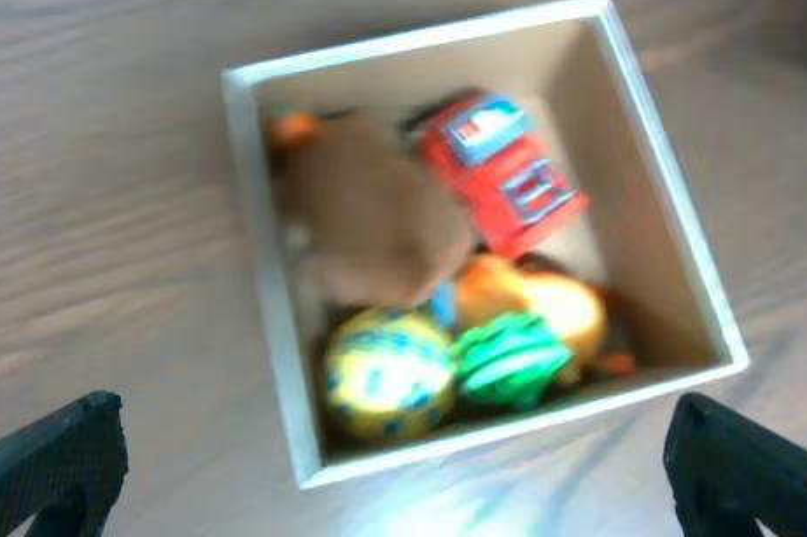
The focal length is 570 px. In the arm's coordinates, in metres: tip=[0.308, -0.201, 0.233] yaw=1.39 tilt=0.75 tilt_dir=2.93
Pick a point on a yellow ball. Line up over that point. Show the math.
Yellow ball: pixel (387, 371)
Where the gripper would land: (374, 406)
Error right in the image ≈ 0.005 m
Error up in the image ≈ 0.015 m
Image right, in the arm's axes = (cos(yaw), sin(yaw)) = (cos(1.39), sin(1.39)) = (0.180, 0.984)
Image up, in the arm's axes = (-sin(yaw), cos(yaw)) = (-0.984, 0.180)
Move = error right · image right + error up · image up = 0.005 · (0.180, 0.984) + 0.015 · (-0.984, 0.180) = (-0.014, 0.008) m
Target = tip + move = (0.308, -0.201) + (-0.014, 0.008) = (0.294, -0.193) m
Distance to move = √((-0.014)² + 0.008²) = 0.016 m
Lined up to begin with (within 0.02 m)? 0.016 < 0.02, so yes
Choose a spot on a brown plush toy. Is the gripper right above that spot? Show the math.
Brown plush toy: pixel (375, 214)
Where the gripper would land: (374, 406)
Error right in the image ≈ -0.001 m
Error up in the image ≈ 0.084 m
Image right, in the arm's axes = (cos(yaw), sin(yaw)) = (cos(1.39), sin(1.39)) = (0.180, 0.984)
Image up, in the arm's axes = (-sin(yaw), cos(yaw)) = (-0.984, 0.180)
Move = error right · image right + error up · image up = -0.001 · (0.180, 0.984) + 0.084 · (-0.984, 0.180) = (-0.083, 0.014) m
Target = tip + move = (0.308, -0.201) + (-0.083, 0.014) = (0.225, -0.187) m
Distance to move = √((-0.083)² + 0.014²) = 0.084 m
Lined up (within 0.02 m)? 0.084 ≥ 0.02, so no
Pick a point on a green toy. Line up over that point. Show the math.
Green toy: pixel (503, 357)
Where the gripper would land: (374, 406)
Error right in the image ≈ 0.057 m
Error up in the image ≈ 0.022 m
Image right, in the arm's axes = (cos(yaw), sin(yaw)) = (cos(1.39), sin(1.39)) = (0.180, 0.984)
Image up, in the arm's axes = (-sin(yaw), cos(yaw)) = (-0.984, 0.180)
Move = error right · image right + error up · image up = 0.057 · (0.180, 0.984) + 0.022 · (-0.984, 0.180) = (-0.011, 0.060) m
Target = tip + move = (0.308, -0.201) + (-0.011, 0.060) = (0.297, -0.141) m
Distance to move = √((-0.011)² + 0.060²) = 0.061 m
Lined up to begin with (within 0.02 m)? 0.061 ≥ 0.02, so no
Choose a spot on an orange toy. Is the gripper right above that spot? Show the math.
Orange toy: pixel (550, 301)
Where the gripper would land: (374, 406)
Error right in the image ≈ 0.087 m
Error up in the image ≈ 0.051 m
Image right, in the arm's axes = (cos(yaw), sin(yaw)) = (cos(1.39), sin(1.39)) = (0.180, 0.984)
Image up, in the arm's axes = (-sin(yaw), cos(yaw)) = (-0.984, 0.180)
Move = error right · image right + error up · image up = 0.087 · (0.180, 0.984) + 0.051 · (-0.984, 0.180) = (-0.035, 0.095) m
Target = tip + move = (0.308, -0.201) + (-0.035, 0.095) = (0.273, -0.106) m
Distance to move = √((-0.035)² + 0.095²) = 0.101 m
Lined up (within 0.02 m)? 0.101 ≥ 0.02, so no
